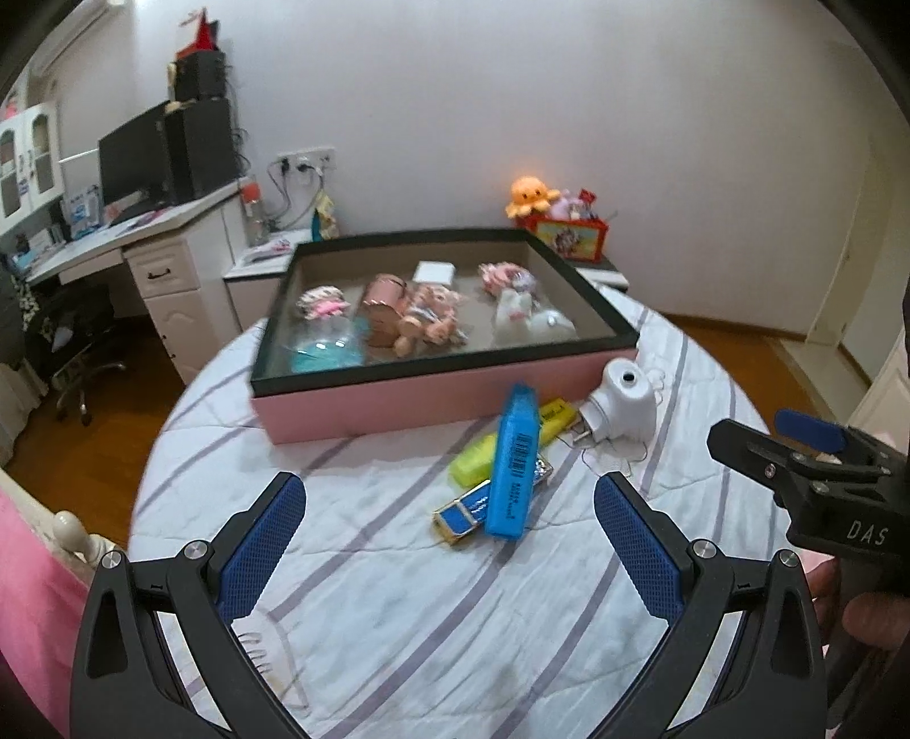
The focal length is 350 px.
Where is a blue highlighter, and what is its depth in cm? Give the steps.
Pixel: (519, 427)
Opposite edges: (493, 459), (535, 464)
Size in pixels = sqrt((535 - 493)**2 + (464 - 459)**2) = 42 px
Physical size ~ 2.5 cm
Depth = focal length * physical size / size in pixels = 350 * 2.5 / 42 = 20.8 cm
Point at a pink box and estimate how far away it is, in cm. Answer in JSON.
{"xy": [390, 393], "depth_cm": 21.8}
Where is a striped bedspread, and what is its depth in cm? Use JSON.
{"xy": [377, 630], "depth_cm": 14.0}
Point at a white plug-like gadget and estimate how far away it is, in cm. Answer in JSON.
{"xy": [620, 406], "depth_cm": 21.3}
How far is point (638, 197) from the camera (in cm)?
125.8
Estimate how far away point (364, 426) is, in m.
0.233
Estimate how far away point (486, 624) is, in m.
0.145
